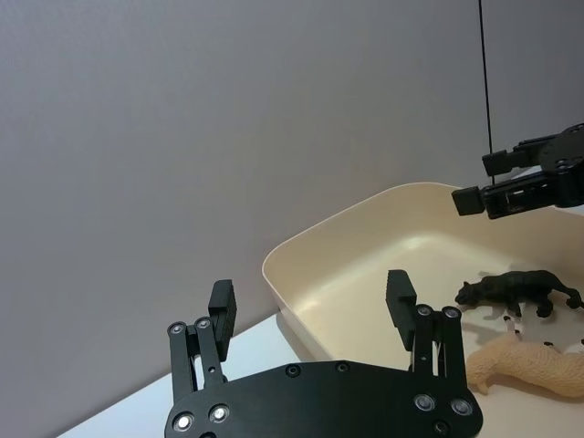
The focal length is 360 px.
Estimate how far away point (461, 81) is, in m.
0.495
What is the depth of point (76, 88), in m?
0.285
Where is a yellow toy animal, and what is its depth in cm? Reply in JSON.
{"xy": [538, 364], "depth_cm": 26.1}
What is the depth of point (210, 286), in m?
0.386
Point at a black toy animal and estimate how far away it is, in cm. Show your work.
Pixel: (509, 287)
Edges: (519, 271), (519, 317)
Apparent size = 317 − 271 = 46 px
Real size ≈ 4.2 cm
Depth = focal length × real size / apparent size = 360 × 4.2 / 46 = 32.9 cm
